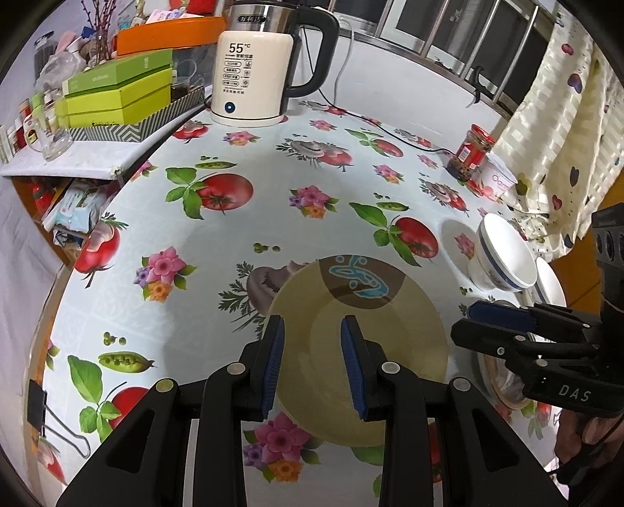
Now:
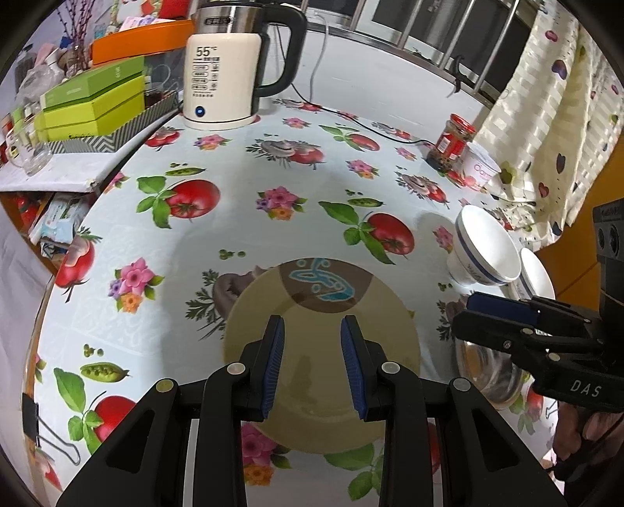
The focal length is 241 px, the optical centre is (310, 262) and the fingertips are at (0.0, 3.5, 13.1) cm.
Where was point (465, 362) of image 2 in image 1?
[487, 363]
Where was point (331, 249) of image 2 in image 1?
[362, 248]
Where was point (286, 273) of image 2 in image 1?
[326, 268]
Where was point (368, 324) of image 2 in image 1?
[400, 322]
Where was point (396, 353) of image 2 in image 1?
[426, 350]
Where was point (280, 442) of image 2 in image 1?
[314, 434]
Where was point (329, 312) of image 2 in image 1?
[365, 308]
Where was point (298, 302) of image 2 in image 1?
[336, 297]
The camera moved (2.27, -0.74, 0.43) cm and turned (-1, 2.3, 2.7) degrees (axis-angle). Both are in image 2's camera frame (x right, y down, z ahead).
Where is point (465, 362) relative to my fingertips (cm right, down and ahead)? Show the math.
Same point in image 1: (487, 363)
Lens distortion: too large to triangulate
Depth ≈ 17.6 cm
Right of the camera ≈ 14.5 cm
Down from the camera ≈ 9.4 cm
Offset = (right, down, depth) - fingertips = (14.5, 9.4, 17.6) - (0.0, 3.5, 13.1) = (14.5, 5.9, 4.5) cm
If I closed now, would that point be between the fingertips? no
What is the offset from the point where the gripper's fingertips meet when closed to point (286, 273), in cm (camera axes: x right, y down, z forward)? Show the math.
Same point in image 1: (326, 268)
Lens distortion: small
With the camera's turn undone = (326, 268) rotated by (1, -2.3, -2.7) degrees = (316, 263)
Disparity in x = 316 - 286 = 30 px
Pixels from centre = 316 - 310 = 6 px
Depth = (focal length · move right - pixels from centre · move ahead) / disparity = (241 · 2.27 - 6 · 0.43) / 30 = (547.07 - 2.58) / 30 = 544.49 / 30 = 18.1 cm
Right of the camera = (x - centre x) · depth / focal length = (286 - 310) · 18.1 / 241 = -1.8 cm
Down from the camera = (y - centre y) · depth / focal length = (273 - 262) · 18.1 / 241 = 0.8 cm
Offset = (right, down, depth) - fingertips = (-1.8, 0.8, 18.1) - (0.0, 3.5, 13.1) = (-1.8, -2.7, 5.0) cm
If I closed now, would that point be between the fingertips? no
